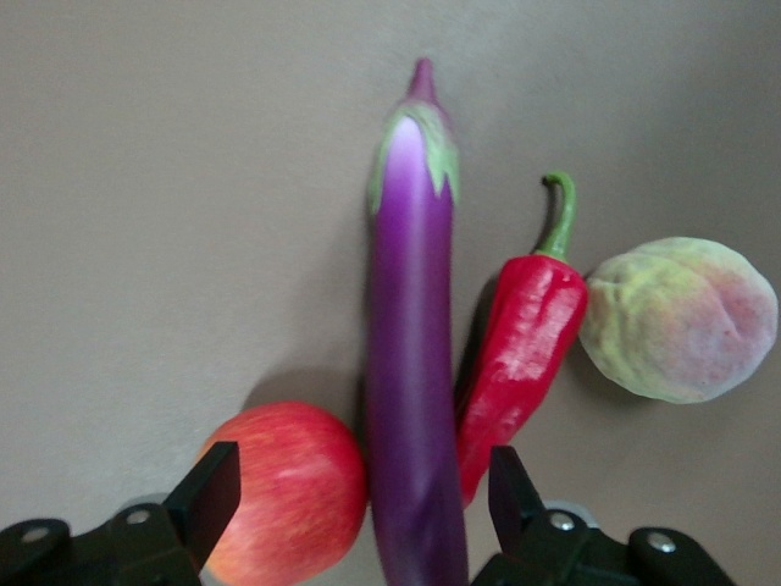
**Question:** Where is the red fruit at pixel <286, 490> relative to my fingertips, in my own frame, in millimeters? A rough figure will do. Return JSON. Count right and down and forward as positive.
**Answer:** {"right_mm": -31, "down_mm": 13, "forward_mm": 15}

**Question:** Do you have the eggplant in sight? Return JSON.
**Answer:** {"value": true}

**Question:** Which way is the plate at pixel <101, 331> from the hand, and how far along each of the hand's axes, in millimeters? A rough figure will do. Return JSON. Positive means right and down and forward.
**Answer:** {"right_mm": null, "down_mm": null, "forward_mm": null}

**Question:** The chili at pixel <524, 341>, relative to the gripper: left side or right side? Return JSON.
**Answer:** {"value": "right"}

